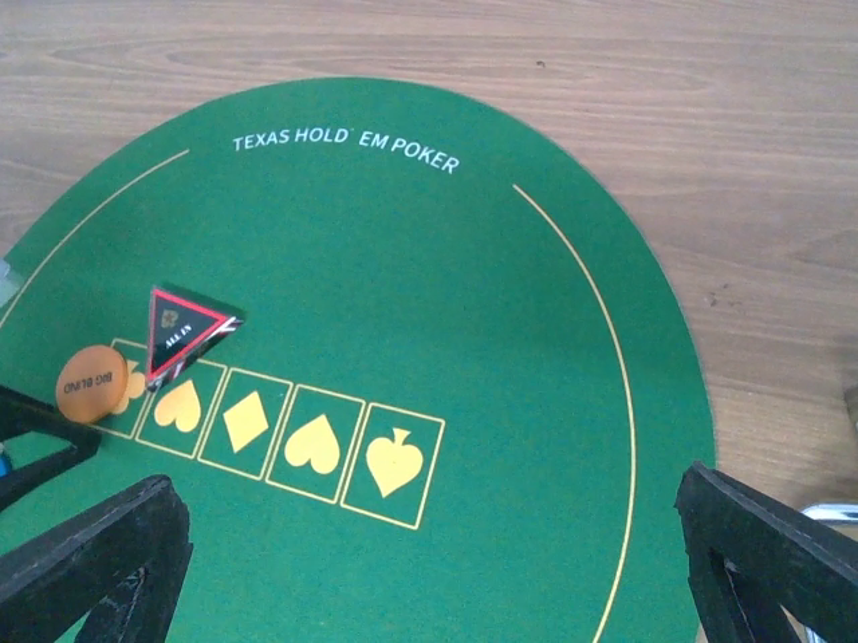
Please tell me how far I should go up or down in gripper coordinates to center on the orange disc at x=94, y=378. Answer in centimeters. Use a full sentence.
The up/down move of the end effector in its own frame that lines it up with the orange disc at x=94, y=378 is 10.2 cm down.
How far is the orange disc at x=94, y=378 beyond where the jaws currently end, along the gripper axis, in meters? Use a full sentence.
The forward offset of the orange disc at x=94, y=378 from the gripper's fingertips along the gripper's pointing direction is 0.204 m.
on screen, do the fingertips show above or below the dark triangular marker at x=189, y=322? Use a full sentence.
The fingertips appear below the dark triangular marker at x=189, y=322 in the 2D image.
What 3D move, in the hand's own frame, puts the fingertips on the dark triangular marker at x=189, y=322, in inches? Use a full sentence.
The hand-frame displacement from the fingertips to the dark triangular marker at x=189, y=322 is 5.7 in left, 2.6 in down and 8.3 in forward.
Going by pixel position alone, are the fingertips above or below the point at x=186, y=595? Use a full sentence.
In the camera image, the fingertips are above the point at x=186, y=595.
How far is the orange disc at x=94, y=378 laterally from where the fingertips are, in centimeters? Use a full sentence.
Measured sideways from the fingers, the position of the orange disc at x=94, y=378 is 21.0 cm left.
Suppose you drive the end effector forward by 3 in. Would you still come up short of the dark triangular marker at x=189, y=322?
yep
